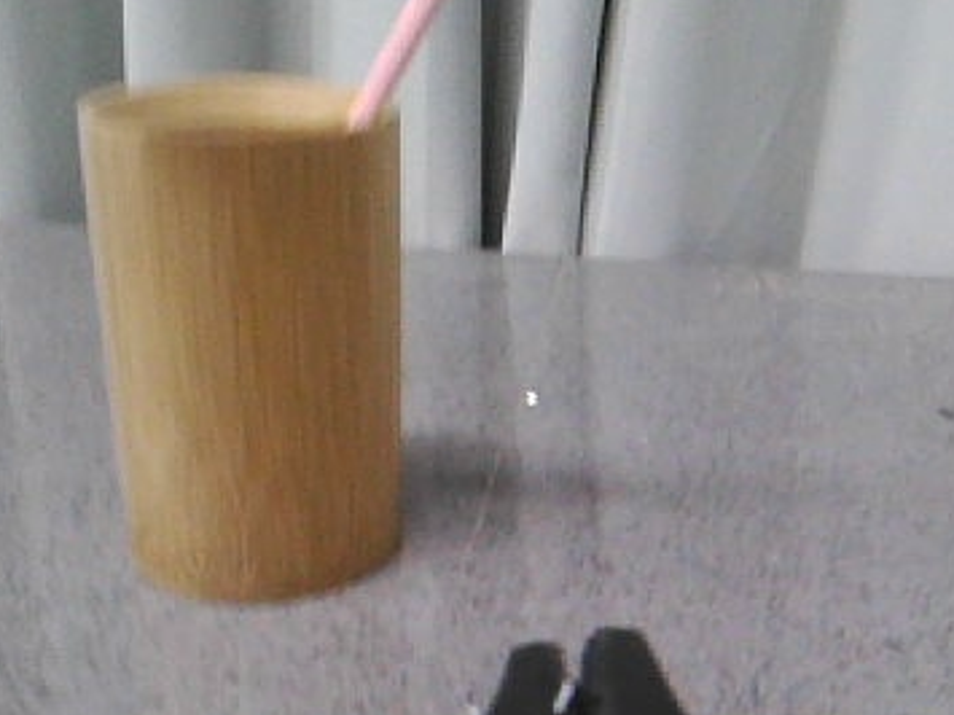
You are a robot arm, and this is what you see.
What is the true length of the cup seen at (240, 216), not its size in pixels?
Approximately 15.2 centimetres.
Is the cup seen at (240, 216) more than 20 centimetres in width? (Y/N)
N
